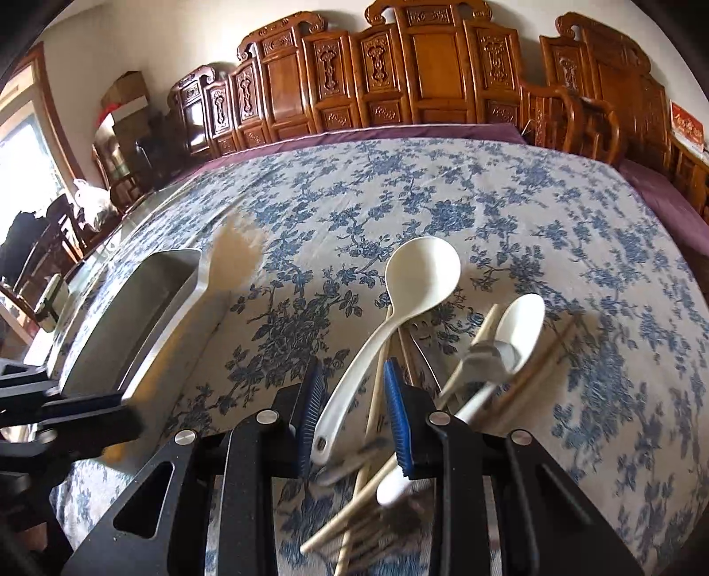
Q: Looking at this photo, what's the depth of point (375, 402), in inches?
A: It's about 6 inches away.
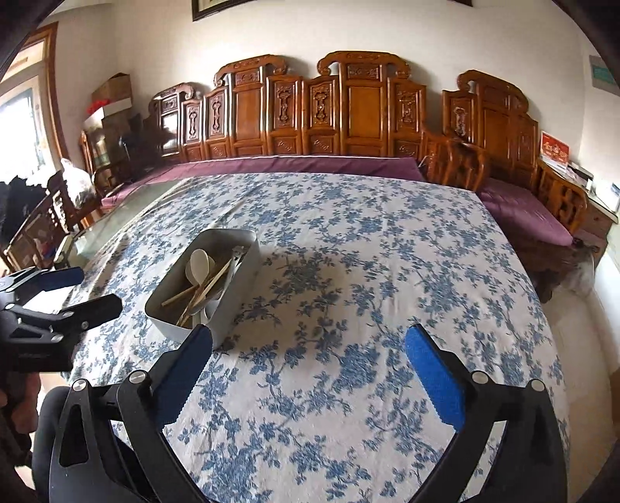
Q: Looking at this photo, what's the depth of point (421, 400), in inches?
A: It's about 9 inches away.
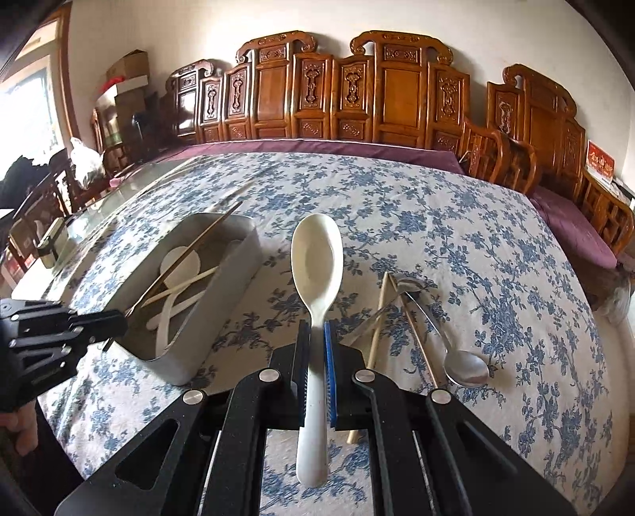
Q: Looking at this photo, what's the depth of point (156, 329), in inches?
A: It's about 9 inches away.
